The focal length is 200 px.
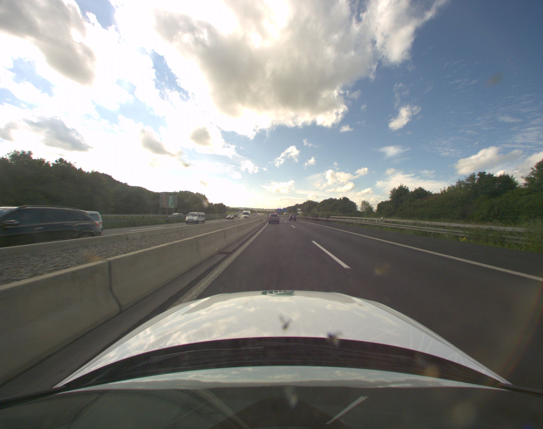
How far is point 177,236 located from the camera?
26.6 ft

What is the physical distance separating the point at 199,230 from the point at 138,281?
741 centimetres

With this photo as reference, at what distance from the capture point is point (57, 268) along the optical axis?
3353 mm

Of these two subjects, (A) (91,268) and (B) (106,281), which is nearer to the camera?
(A) (91,268)

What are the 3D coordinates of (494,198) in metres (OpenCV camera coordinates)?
(38.95, -2.56, 36.10)

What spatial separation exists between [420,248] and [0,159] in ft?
206

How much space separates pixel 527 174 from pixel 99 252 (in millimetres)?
61467

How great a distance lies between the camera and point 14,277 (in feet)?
9.29

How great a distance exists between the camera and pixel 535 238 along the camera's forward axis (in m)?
8.44

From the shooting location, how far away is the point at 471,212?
128ft

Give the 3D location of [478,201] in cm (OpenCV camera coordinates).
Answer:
(3887, -227, 3888)

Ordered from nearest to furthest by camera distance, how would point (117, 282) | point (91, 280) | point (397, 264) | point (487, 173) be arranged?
point (91, 280), point (117, 282), point (397, 264), point (487, 173)

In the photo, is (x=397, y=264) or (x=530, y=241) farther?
(x=530, y=241)

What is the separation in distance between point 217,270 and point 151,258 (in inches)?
69.7

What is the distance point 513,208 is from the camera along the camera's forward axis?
3225 cm

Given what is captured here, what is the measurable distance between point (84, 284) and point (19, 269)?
1429mm

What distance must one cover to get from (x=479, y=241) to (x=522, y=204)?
35.7 meters

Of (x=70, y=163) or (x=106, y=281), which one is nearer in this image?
(x=106, y=281)

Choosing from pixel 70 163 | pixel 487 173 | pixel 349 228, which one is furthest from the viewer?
pixel 70 163

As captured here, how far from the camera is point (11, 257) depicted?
396 centimetres

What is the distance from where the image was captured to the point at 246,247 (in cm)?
958

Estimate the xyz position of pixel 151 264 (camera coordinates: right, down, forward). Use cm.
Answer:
(-268, 109, 438)

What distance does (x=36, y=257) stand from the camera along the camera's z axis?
4.03 meters
